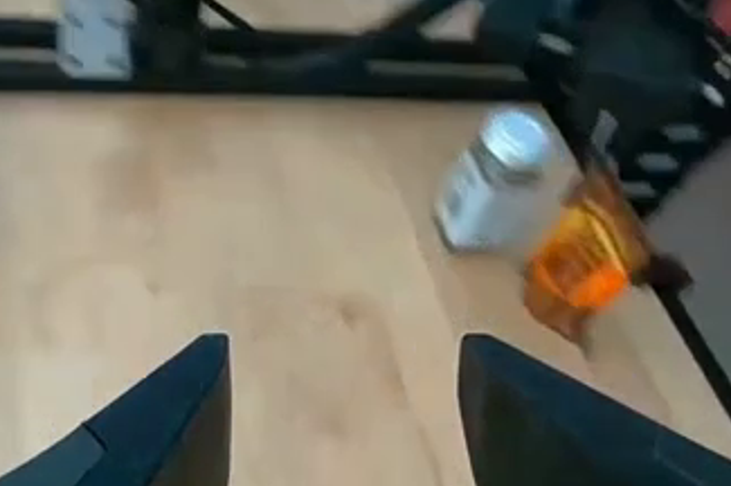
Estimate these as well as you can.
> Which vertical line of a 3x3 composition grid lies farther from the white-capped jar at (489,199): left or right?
left
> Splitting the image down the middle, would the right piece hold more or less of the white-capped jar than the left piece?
more
